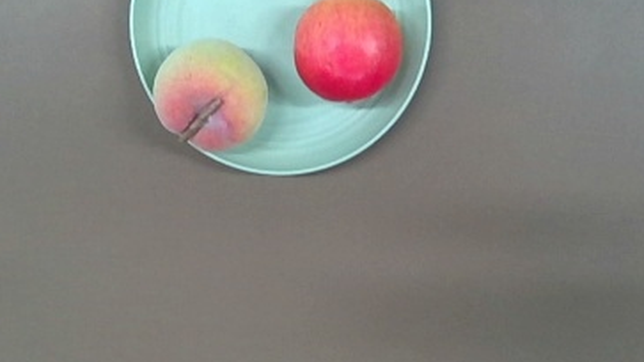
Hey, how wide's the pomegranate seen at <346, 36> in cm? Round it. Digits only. 8
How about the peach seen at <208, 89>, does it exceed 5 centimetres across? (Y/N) Y
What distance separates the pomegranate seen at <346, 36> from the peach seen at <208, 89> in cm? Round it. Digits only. 10
